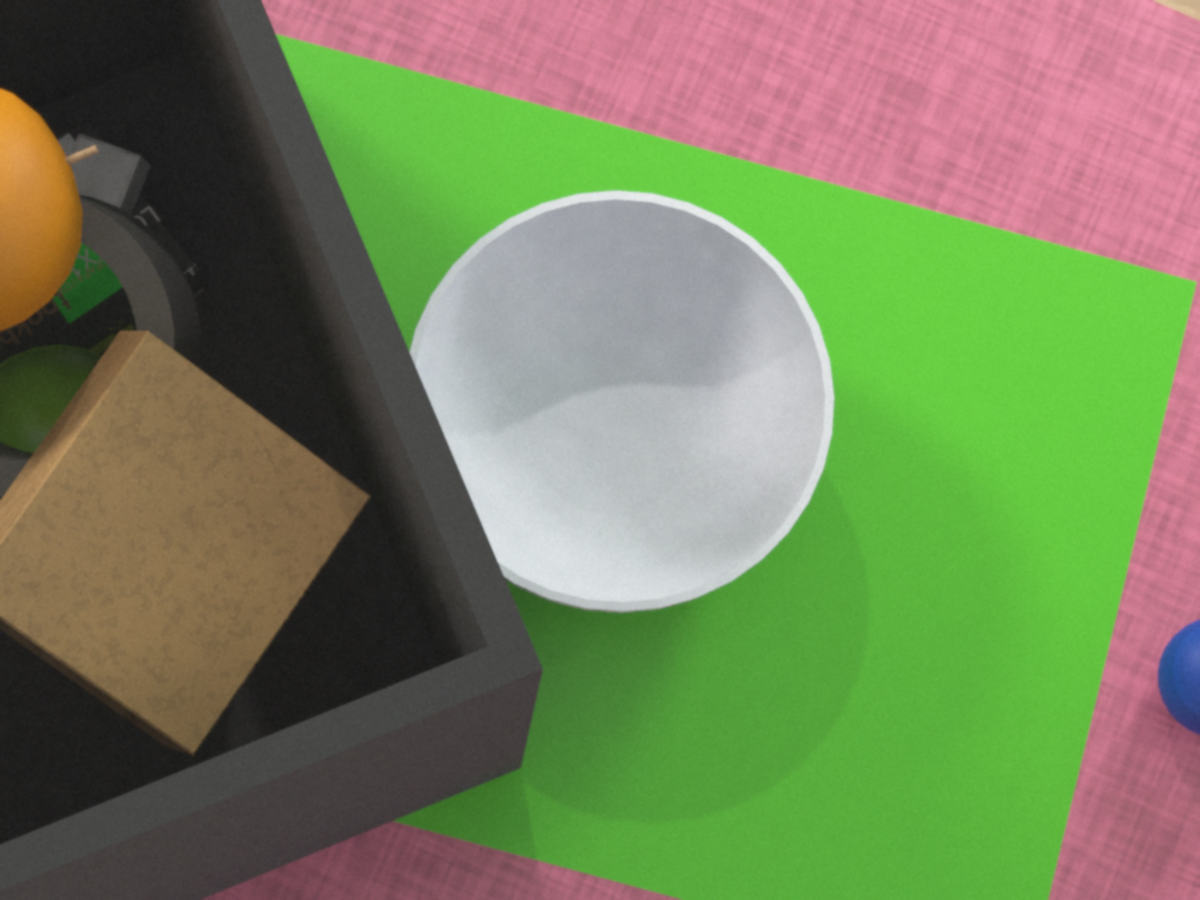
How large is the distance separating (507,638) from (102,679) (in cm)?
13.6

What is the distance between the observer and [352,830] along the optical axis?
4.591 feet

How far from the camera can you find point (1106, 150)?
148.5cm

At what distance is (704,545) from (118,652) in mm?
251

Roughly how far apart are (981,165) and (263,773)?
1.374 ft

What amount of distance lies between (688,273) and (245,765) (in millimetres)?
315

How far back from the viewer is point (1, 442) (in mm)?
1356

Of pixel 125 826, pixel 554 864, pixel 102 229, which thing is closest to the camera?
pixel 125 826

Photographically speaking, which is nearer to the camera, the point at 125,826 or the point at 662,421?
the point at 125,826

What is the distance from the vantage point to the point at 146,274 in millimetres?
1303

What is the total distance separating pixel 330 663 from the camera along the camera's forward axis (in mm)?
1428

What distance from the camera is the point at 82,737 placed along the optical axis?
4.654 feet

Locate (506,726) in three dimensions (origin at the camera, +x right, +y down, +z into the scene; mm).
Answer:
(-30, 89, 1303)

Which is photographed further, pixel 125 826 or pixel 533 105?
pixel 533 105

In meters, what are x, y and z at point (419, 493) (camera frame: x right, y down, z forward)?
(-0.055, 0.013, 1.237)

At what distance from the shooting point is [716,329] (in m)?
1.446

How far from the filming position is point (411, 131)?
1.474 m
